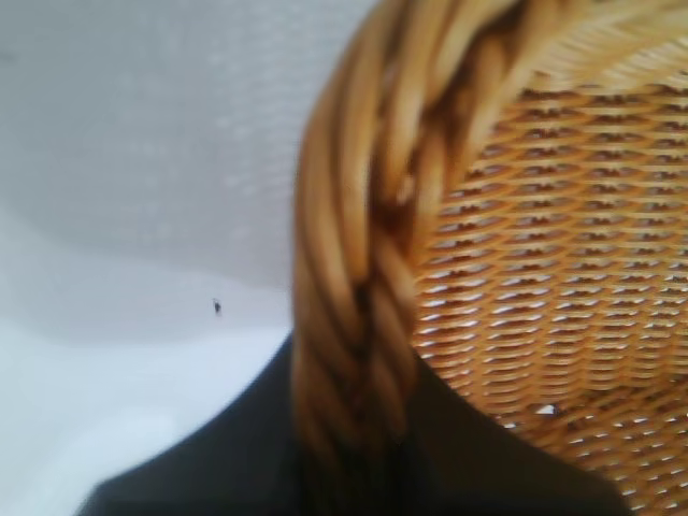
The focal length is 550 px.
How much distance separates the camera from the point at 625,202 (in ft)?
0.580

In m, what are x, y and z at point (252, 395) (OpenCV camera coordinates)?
(-0.015, 0.023, 0.086)

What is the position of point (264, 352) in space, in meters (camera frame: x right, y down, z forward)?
(-0.037, 0.047, 0.240)

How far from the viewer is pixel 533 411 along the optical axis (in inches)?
7.83

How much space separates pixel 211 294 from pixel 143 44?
9.5cm

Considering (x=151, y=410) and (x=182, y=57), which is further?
(x=151, y=410)

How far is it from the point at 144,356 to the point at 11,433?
61 mm

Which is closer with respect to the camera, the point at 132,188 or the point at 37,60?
the point at 37,60

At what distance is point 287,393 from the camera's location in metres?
0.086

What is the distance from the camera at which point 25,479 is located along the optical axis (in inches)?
9.22

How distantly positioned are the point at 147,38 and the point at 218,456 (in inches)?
6.18

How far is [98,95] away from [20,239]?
5.9cm

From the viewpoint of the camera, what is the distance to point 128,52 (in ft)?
0.600

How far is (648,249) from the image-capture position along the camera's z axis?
186mm

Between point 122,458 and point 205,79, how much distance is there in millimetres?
166

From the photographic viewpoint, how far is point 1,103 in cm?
17.9

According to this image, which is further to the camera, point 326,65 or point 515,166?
point 326,65

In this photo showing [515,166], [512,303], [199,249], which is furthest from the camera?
[199,249]

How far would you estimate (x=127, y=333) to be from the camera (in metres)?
0.221

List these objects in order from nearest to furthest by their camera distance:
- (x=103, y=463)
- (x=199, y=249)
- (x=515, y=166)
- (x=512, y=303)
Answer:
(x=515, y=166)
(x=512, y=303)
(x=199, y=249)
(x=103, y=463)

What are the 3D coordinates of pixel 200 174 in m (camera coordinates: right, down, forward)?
(-0.055, -0.025, 0.204)

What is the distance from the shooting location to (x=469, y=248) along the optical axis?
0.552 ft

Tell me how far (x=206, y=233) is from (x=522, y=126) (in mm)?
122
